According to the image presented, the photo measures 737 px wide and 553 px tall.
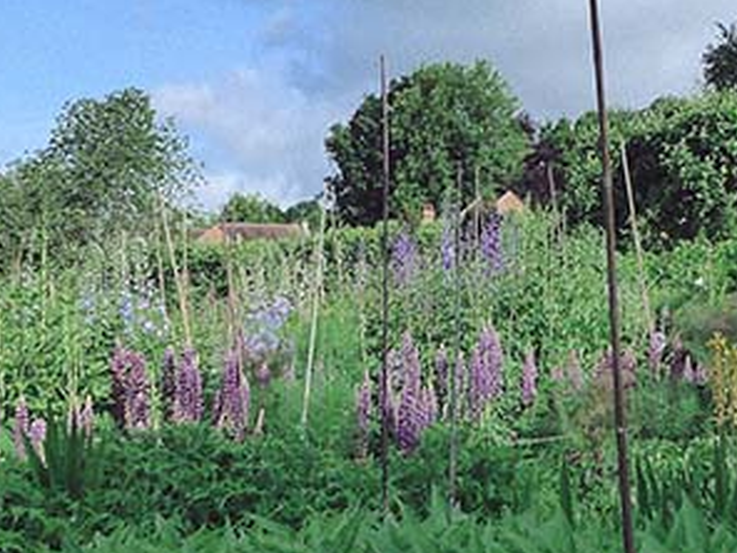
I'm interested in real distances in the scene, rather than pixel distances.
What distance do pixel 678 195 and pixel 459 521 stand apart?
565 inches

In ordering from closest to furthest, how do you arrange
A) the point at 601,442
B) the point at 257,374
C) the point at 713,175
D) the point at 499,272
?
the point at 601,442, the point at 257,374, the point at 499,272, the point at 713,175

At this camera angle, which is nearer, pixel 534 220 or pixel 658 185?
pixel 534 220

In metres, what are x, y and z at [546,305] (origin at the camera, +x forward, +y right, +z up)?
(10.16, 1.47, -0.24)

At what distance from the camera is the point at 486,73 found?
50.5m

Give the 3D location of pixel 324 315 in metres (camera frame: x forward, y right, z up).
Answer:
(11.16, -0.38, -0.34)

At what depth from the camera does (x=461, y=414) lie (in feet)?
22.4

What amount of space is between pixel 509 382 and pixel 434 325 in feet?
6.22

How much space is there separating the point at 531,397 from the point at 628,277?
457 cm

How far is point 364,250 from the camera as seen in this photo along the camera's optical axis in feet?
42.3

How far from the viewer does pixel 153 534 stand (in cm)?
369

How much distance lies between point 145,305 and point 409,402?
133 inches

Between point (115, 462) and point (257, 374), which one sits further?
point (257, 374)

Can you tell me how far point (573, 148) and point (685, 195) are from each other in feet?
11.7

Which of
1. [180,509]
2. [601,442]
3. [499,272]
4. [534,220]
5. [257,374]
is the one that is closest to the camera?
[180,509]

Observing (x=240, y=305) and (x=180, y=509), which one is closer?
(x=180, y=509)

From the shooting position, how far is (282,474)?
184 inches

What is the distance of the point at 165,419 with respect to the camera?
7545 mm

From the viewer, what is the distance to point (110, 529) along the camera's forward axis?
4.11m

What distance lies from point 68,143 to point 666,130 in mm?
26686

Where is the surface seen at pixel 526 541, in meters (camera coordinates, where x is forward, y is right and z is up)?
(2.65, 0.34, -0.57)

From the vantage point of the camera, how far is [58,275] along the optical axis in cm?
1073

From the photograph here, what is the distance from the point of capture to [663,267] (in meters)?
12.4
